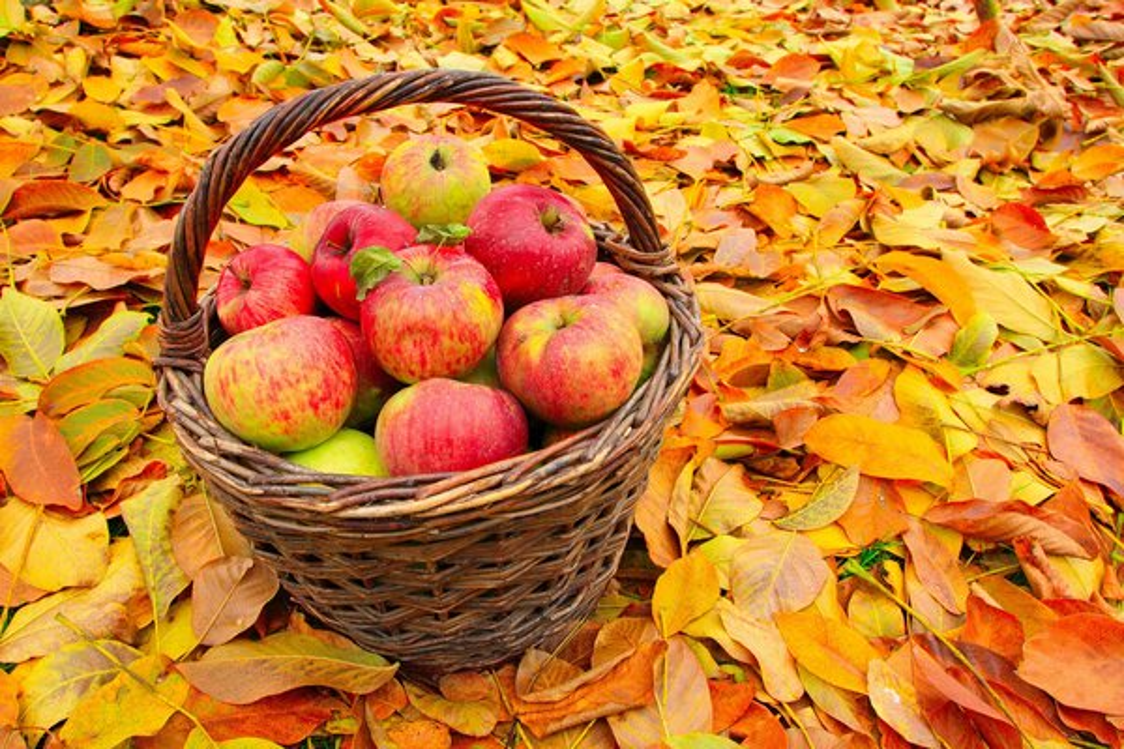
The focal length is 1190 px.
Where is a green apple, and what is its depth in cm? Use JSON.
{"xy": [343, 455], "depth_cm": 62.4}
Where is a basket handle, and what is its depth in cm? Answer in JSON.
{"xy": [375, 100], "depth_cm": 59.2}
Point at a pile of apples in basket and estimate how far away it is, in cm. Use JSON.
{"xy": [429, 326], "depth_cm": 61.0}
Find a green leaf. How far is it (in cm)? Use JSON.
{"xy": [283, 667], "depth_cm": 64.8}
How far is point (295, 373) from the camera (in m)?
0.60
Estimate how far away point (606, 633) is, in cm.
69.6
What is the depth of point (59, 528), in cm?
73.7
